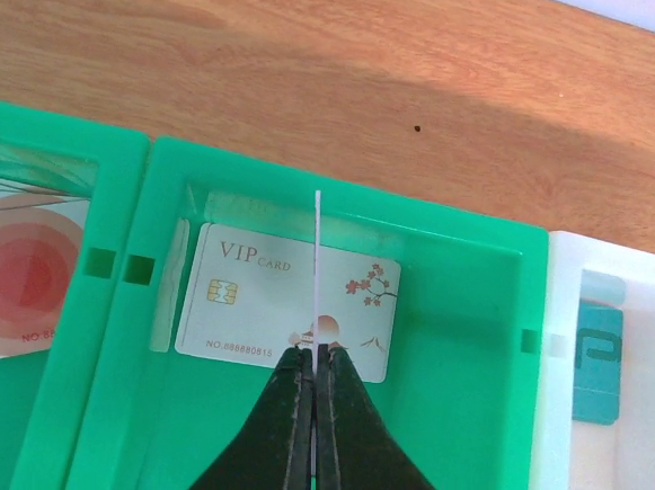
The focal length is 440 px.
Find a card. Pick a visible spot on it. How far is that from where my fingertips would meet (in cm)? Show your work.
Where the fingertips would meet: pixel (315, 372), depth ≈ 9.5 cm
Card: pixel (16, 254), depth ≈ 16.4 cm
Ahead = object depth - fingertip depth = 16.4 - 9.5 = 6.9 cm
Right of the fingertips ≈ -11.1 cm
Down from the fingertips ≈ -2.0 cm
Distance = √(ahead² + right² + down²) = √(6.9² + (-11.1)² + (-2.0)²) = 13.2 cm
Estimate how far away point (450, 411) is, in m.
0.152
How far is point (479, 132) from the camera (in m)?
0.227
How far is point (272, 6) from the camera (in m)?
0.213
